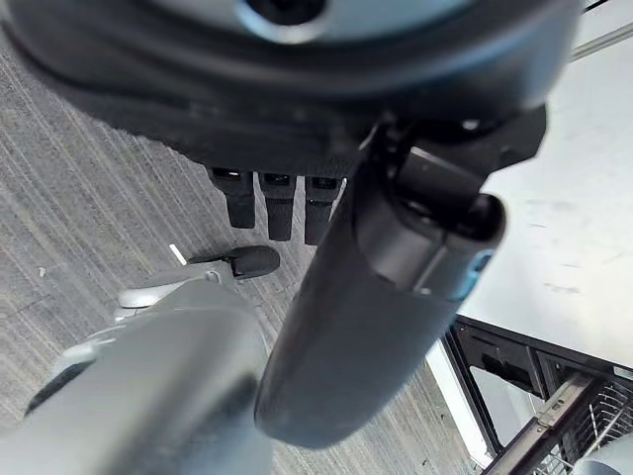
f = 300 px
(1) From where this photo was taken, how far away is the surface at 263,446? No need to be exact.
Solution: 10cm
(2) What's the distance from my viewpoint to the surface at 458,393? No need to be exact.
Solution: 100cm
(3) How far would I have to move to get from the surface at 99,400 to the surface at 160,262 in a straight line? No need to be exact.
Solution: 62cm
